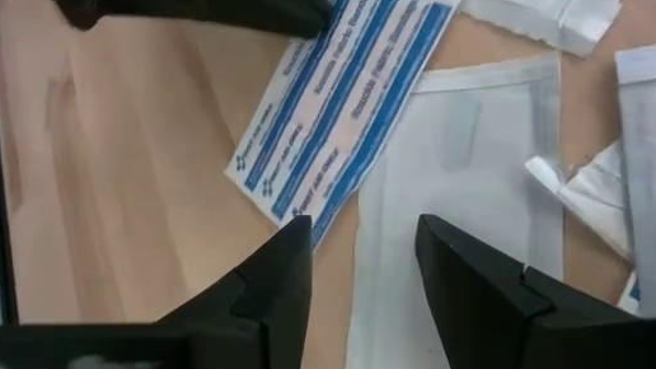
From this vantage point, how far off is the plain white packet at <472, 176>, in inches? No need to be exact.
Depth: 4 inches.
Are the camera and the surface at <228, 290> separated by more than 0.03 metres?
yep
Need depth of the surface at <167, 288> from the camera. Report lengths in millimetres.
Its depth is about 163 millimetres.
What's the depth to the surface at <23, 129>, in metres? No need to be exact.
About 0.25 metres from the camera.
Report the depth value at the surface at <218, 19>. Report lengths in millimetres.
It's roughly 123 millimetres from the lens.
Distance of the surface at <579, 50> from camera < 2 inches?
nope
